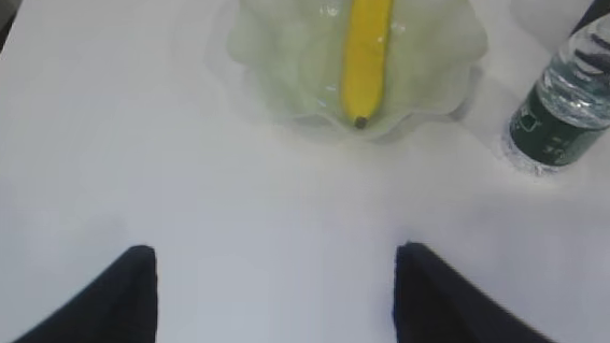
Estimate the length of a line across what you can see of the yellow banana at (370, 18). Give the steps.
Real size ≈ 3.5 cm
Opposite edges: (349, 16), (388, 20)
Size in the image = √((388 - 349)² + (20 - 16)²) = 39 px
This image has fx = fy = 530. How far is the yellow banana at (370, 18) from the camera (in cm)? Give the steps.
Distance = focal length · real size / size in the image = 530 · 3.5 / 39 = 47.6 cm
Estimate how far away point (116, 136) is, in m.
0.470
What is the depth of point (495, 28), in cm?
52.6
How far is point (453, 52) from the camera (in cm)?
46.1
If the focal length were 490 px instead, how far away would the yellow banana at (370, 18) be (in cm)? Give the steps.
Distance = focal length · real size / size in the image = 490 · 3.5 / 39 = 44.0 cm
